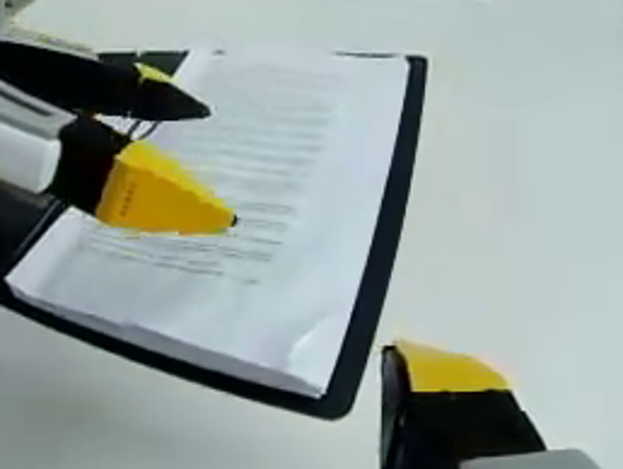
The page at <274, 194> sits 33 centimeters from the camera.
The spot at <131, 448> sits 24 centimeters from the camera.
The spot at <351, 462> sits 23 centimeters from the camera.
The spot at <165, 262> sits 30 centimeters from the camera.
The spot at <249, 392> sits 26 centimeters from the camera.
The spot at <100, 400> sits 25 centimeters from the camera.
